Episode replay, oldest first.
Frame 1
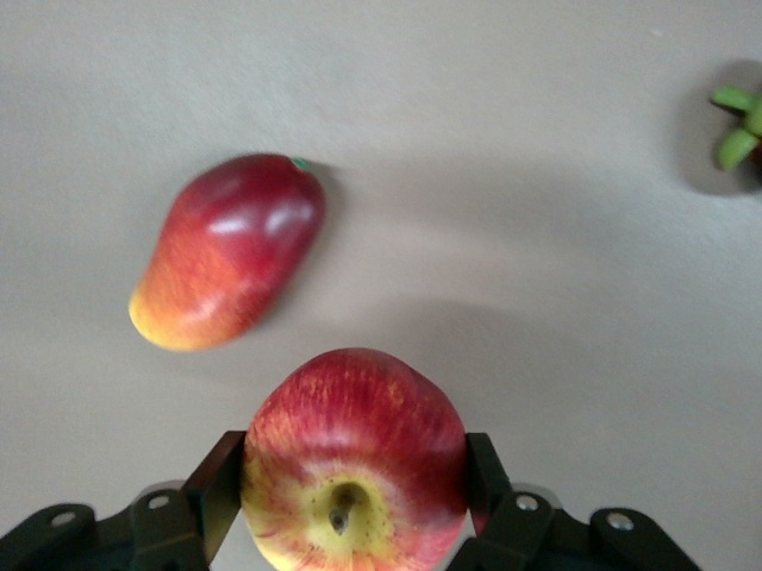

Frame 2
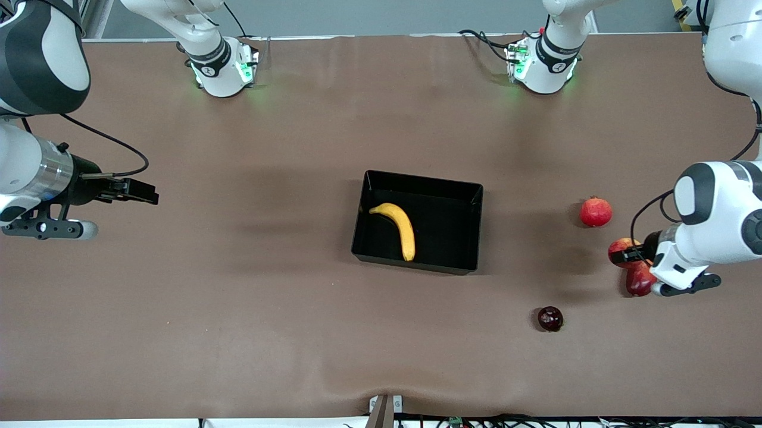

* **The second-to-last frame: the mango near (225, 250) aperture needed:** 6 cm.
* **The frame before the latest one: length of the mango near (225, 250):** 12 cm.
